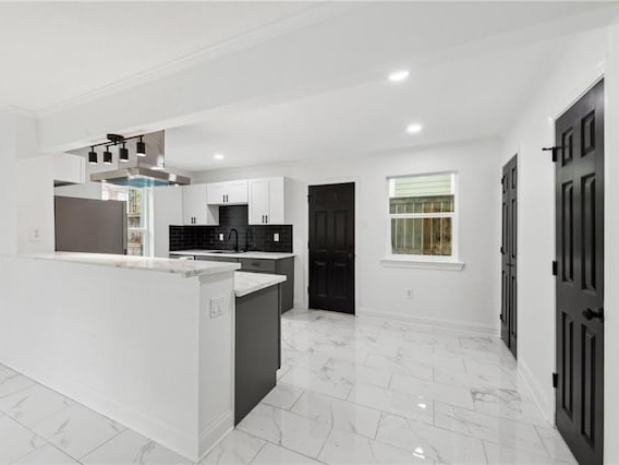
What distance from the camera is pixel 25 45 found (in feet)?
5.45

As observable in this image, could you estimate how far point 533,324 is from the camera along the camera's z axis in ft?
7.92

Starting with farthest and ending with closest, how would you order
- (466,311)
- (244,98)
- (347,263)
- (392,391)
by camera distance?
(347,263)
(466,311)
(392,391)
(244,98)

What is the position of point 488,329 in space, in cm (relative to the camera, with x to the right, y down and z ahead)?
(224, 121, 375)

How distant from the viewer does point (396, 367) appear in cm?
286

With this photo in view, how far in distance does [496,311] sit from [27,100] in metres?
5.35

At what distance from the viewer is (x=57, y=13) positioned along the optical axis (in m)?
1.42

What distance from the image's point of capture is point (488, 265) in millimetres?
3769

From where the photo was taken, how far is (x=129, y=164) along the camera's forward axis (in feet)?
7.36

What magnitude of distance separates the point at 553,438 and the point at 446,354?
1274 mm

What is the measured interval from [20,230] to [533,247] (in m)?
4.50

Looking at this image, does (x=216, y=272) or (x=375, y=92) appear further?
(x=375, y=92)

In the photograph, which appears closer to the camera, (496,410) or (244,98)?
(244,98)

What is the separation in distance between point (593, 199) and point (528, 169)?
3.85 ft

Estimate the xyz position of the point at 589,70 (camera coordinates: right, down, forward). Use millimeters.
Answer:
(1469, -854, 1597)

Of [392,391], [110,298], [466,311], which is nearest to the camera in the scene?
[110,298]

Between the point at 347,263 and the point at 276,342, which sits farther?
the point at 347,263

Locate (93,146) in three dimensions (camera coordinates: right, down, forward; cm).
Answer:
(-194, -77, 253)

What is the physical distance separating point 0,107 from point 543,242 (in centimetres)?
470

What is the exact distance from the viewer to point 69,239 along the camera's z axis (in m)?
3.09

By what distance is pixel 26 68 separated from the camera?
1903 millimetres

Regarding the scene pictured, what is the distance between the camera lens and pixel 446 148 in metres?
3.94

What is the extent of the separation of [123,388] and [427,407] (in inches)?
85.8
